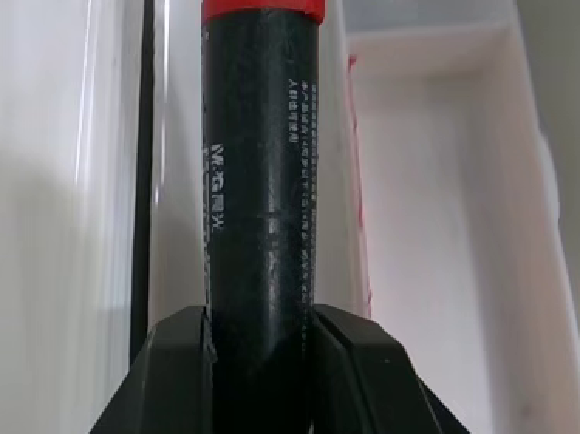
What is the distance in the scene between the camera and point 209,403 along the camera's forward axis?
0.07 meters

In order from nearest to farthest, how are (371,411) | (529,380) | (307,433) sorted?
1. (371,411)
2. (307,433)
3. (529,380)

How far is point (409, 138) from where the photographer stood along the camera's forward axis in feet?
0.49

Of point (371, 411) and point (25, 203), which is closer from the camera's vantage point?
point (371, 411)

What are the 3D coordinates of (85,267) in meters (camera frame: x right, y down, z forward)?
(-0.041, 0.010, 0.119)

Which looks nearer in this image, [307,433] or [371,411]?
[371,411]

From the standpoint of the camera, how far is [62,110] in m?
0.12

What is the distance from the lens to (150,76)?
0.476ft

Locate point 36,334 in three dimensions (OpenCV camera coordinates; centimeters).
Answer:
(-4.5, 2.1, 10.4)

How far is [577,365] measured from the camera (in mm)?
128

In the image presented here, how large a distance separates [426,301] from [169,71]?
8.0 cm

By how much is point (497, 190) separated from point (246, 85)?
0.07m

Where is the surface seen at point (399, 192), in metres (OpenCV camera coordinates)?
(0.025, -0.005, 0.145)

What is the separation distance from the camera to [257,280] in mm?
93

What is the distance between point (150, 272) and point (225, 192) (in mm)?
44

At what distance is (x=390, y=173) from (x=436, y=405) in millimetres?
81

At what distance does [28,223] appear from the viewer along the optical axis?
4.17 inches

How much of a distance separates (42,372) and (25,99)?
0.165 ft

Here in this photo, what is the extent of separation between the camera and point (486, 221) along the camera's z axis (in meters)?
0.14

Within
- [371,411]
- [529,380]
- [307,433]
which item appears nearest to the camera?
[371,411]

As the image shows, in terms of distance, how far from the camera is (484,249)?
139 mm

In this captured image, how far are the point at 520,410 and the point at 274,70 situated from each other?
8.4 centimetres

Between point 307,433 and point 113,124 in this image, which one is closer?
point 307,433
